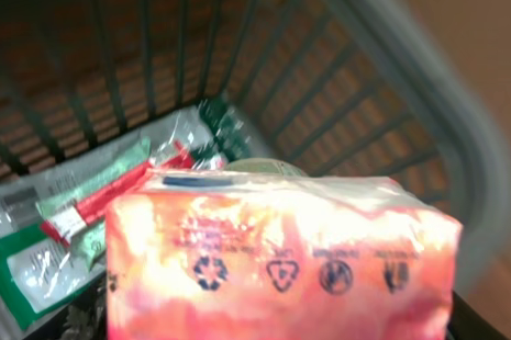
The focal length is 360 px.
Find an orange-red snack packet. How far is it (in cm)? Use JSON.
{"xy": [262, 260], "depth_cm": 6.2}
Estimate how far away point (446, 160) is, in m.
0.262
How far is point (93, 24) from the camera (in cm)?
25.4
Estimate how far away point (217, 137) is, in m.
0.439
